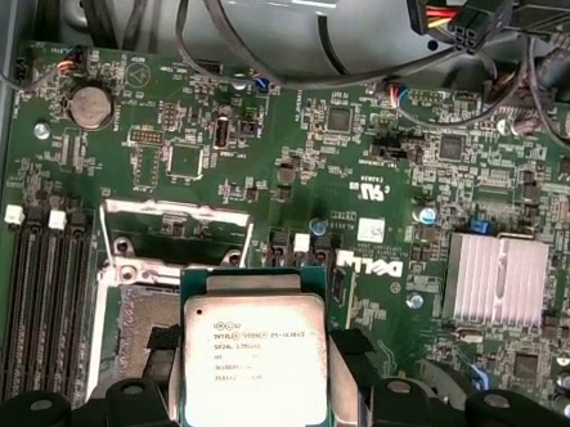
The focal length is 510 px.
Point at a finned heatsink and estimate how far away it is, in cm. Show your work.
Position in the image: (497, 275)
Edges: (446, 276), (545, 285)
Apparent size = √((545 − 446)² + (285 − 276)²) = 99 px
Physical size ≈ 4.7 cm
Depth = focal length × physical size / apparent size = 510 × 4.7 / 99 = 24.2 cm
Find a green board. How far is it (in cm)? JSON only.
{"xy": [333, 157], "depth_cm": 25.4}
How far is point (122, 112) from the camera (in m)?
0.253
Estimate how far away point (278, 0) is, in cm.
17.2
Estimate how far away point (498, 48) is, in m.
0.264
